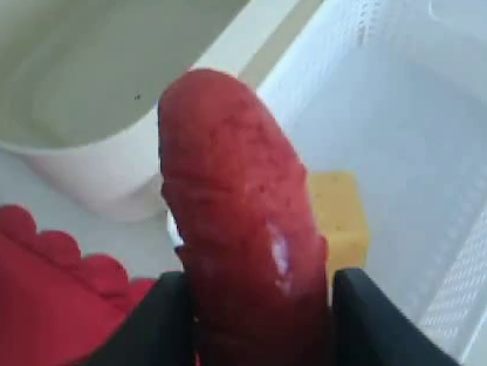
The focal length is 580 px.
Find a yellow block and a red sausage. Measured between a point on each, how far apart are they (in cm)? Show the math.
Yellow block: at (335, 197), depth ≈ 34.2 cm
Red sausage: at (252, 256), depth ≈ 9.7 cm
Offset across the image ≈ 4.9 cm
Depth offset = 34.2 - 9.7 = 24.5 cm
Straight-line distance = sqrt(offset across the image^2 + depth offset^2) = sqrt(4.9^2 + 24.5^2) = 25.0 cm
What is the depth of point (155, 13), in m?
0.42
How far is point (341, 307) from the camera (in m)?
0.11
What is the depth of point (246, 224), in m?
0.10
